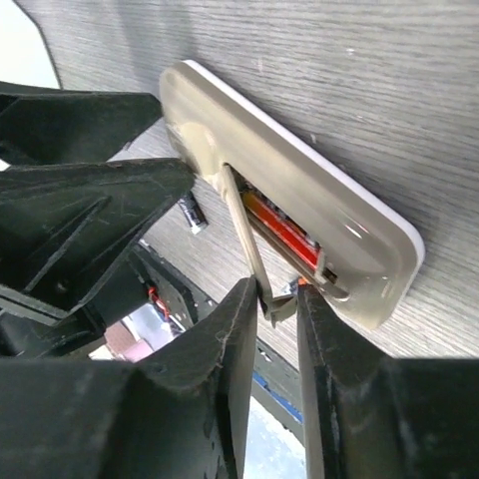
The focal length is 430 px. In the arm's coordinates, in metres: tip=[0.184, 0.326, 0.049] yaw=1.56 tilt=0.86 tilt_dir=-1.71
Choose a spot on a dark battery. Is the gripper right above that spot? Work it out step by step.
Dark battery: pixel (190, 209)
Going straight down, the gripper lands at: (348, 241)
Error right in the image ≈ -0.114 m
Error up in the image ≈ -0.053 m, ignoring height (the point only appears above the landing spot because of the viewpoint)
Image right, in the arm's axes = (cos(yaw), sin(yaw)) = (cos(1.56), sin(1.56)) = (0.011, 1.000)
Image up, in the arm's axes = (-sin(yaw), cos(yaw)) = (-1.000, 0.011)
Move = error right * image right + error up * image up = -0.114 * (0.011, 1.000) + (-0.053) * (-1.000, 0.011) = (0.052, -0.115) m
Goal = tip + move = (0.184, 0.326) + (0.052, -0.115) = (0.236, 0.211) m
Distance to move = sqrt(0.052^2 + (-0.115)^2) = 0.126 m
Lined up (within 0.02 m)? 0.126 >= 0.02, so no
